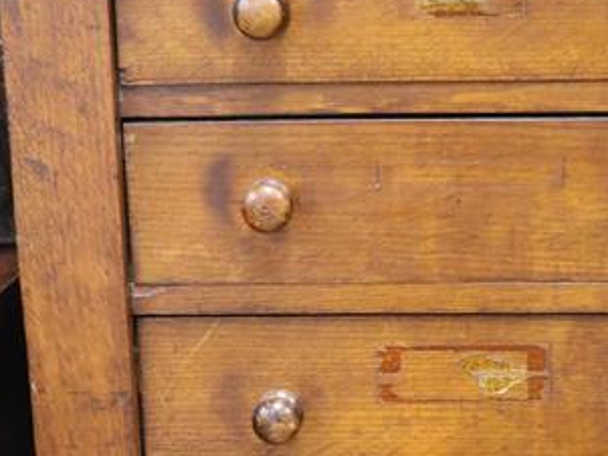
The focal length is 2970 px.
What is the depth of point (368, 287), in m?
1.893
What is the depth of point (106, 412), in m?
1.923
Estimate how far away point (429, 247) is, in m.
1.884
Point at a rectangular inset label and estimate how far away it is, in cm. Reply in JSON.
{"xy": [463, 1], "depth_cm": 182.7}
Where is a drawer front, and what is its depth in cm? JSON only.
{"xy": [465, 7], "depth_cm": 182.8}
